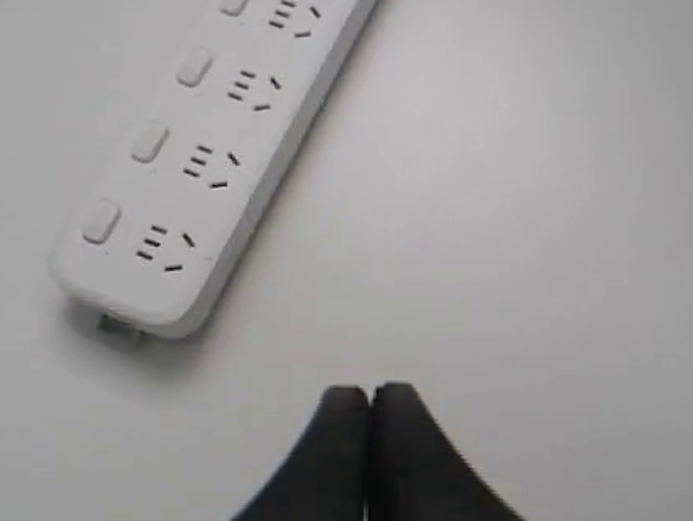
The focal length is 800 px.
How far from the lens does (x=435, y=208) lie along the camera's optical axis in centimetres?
37.0

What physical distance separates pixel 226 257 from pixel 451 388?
0.11 metres

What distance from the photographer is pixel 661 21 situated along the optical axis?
395mm

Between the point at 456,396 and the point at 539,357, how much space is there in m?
0.04

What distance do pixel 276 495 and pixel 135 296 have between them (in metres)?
0.26

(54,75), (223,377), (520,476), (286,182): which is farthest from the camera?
(54,75)

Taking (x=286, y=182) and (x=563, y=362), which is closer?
(x=563, y=362)

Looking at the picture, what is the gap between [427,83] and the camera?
1.297ft

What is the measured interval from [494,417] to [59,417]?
0.19m

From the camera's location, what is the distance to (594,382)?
0.34 metres

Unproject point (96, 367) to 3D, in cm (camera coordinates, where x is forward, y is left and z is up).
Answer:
(35.7, 11.0, -4.7)

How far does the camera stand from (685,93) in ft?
1.25

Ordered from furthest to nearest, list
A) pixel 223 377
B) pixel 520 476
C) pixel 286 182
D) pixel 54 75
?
pixel 54 75 → pixel 286 182 → pixel 223 377 → pixel 520 476

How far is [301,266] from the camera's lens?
14.38 inches

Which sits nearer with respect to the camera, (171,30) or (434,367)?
(434,367)

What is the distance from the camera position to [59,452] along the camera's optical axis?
0.34m

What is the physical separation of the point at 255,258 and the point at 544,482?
159mm

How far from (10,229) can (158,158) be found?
0.282 feet

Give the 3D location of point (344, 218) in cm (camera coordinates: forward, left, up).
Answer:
(37.2, 0.1, 2.0)

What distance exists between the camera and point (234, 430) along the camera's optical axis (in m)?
0.34

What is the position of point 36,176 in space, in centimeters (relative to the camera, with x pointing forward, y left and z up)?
(39.5, 15.1, 4.1)

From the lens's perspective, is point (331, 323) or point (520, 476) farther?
point (331, 323)

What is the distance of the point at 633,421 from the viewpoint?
0.33 m
